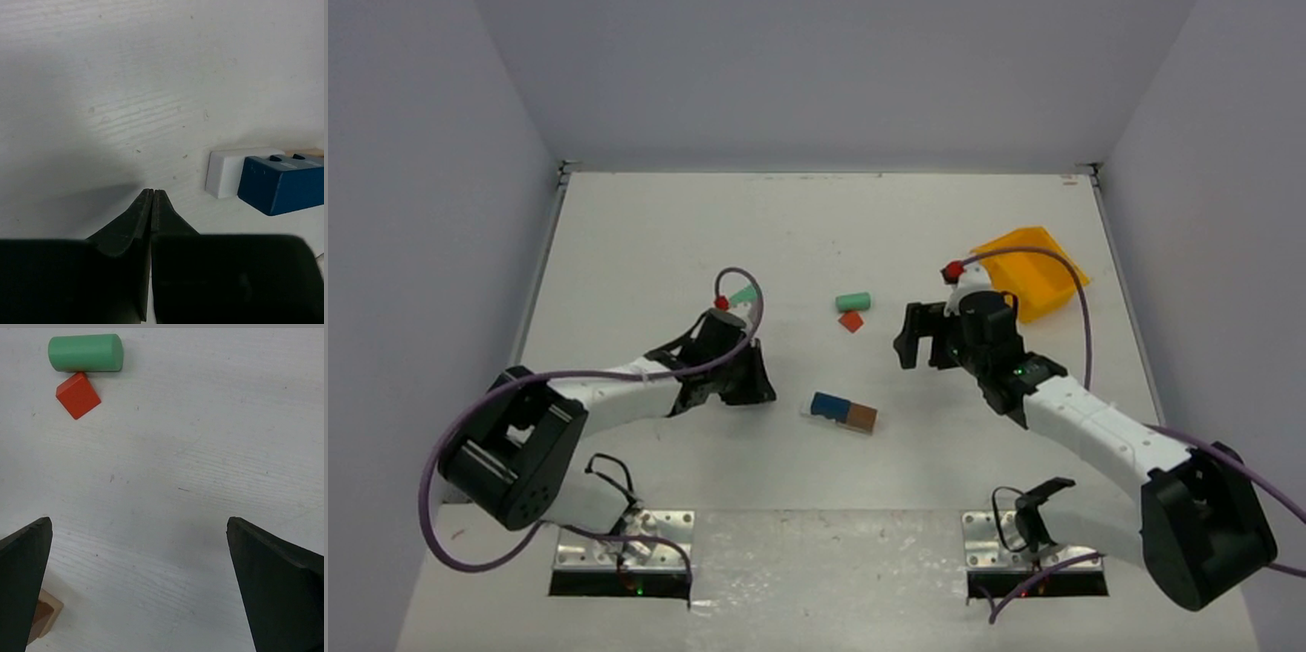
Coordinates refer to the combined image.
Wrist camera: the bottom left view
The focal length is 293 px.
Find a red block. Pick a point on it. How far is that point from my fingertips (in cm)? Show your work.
Where the fingertips would meet: at (140, 518), depth ≈ 14.9 cm
Red block: at (78, 396), depth ≈ 24.9 cm
Forward = object depth - fingertip depth = 24.9 - 14.9 = 10.0 cm
Right of the fingertips ≈ -5.4 cm
Down from the fingertips ≈ -9.2 cm
Total distance = √(forward² + right² + down²) = √(10.0² + (-5.4)² + (-9.2)²) = 14.6 cm
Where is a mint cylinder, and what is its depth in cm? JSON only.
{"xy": [85, 353], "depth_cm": 23.5}
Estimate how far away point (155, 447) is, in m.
0.244
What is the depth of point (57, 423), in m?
0.266
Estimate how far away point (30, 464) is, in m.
0.269
